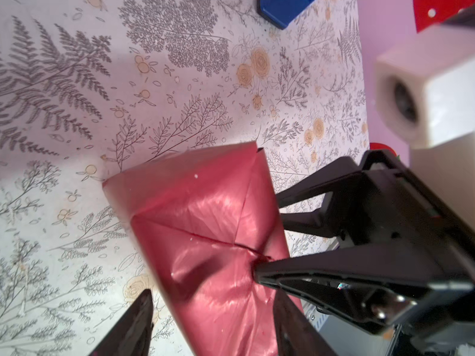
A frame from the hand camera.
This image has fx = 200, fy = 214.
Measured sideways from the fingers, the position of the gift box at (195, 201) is 0.3 in left.
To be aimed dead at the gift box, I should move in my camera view up.
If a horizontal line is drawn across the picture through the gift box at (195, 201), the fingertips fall below it.
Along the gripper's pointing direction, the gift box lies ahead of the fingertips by 0.9 in.
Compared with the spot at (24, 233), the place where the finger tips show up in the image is lower.
